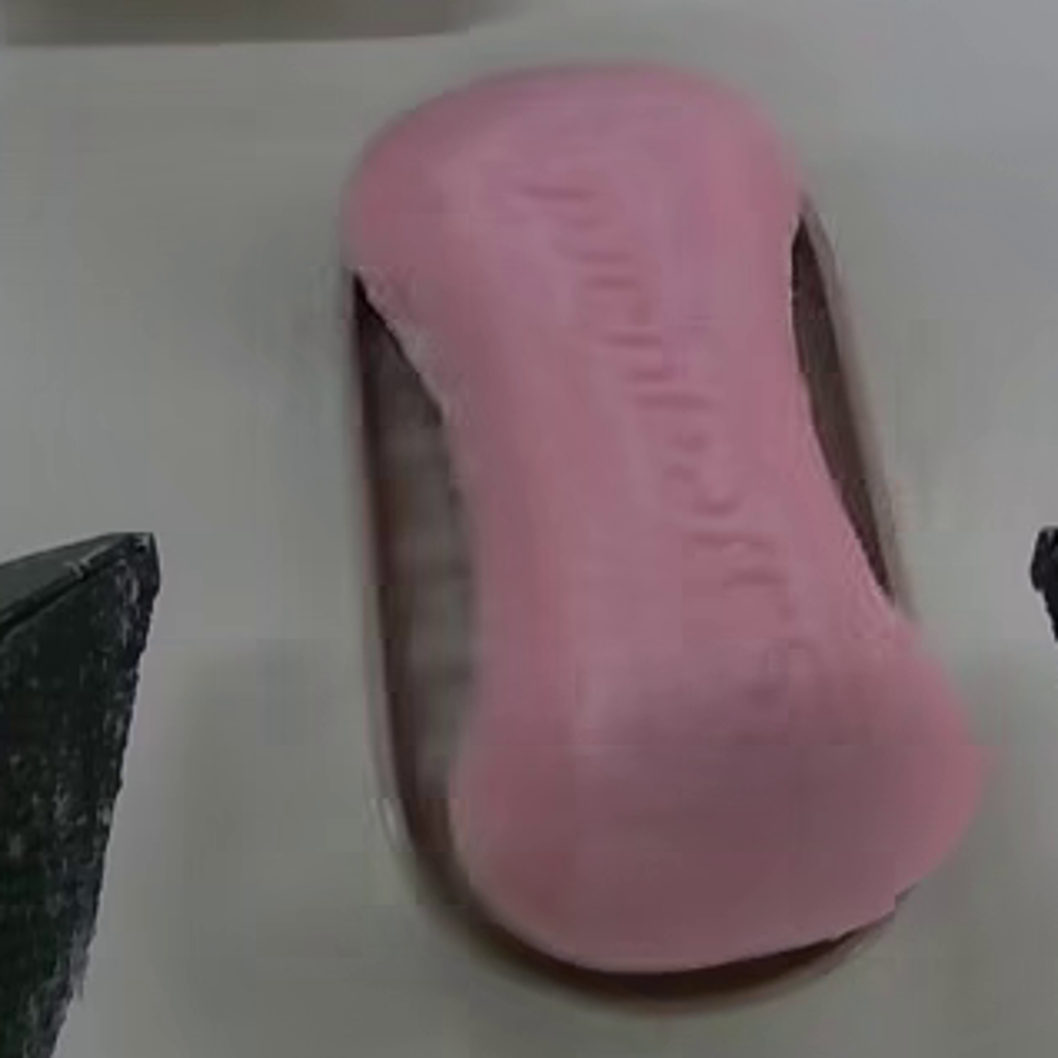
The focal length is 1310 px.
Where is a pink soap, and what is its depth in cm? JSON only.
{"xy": [716, 760], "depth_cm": 10.8}
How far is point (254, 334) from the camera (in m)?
0.155
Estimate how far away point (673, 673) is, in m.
0.109
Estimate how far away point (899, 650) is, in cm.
11.4
